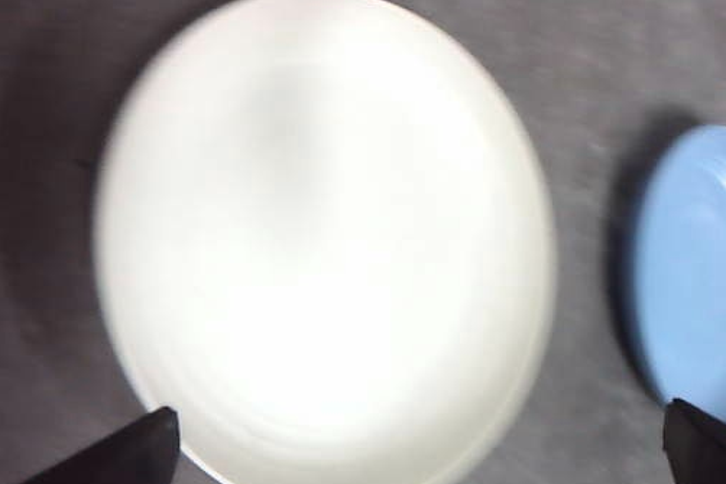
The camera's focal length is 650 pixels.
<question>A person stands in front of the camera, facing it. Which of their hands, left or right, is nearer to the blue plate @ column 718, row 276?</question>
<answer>left</answer>
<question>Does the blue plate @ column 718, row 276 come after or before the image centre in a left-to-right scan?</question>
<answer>after</answer>
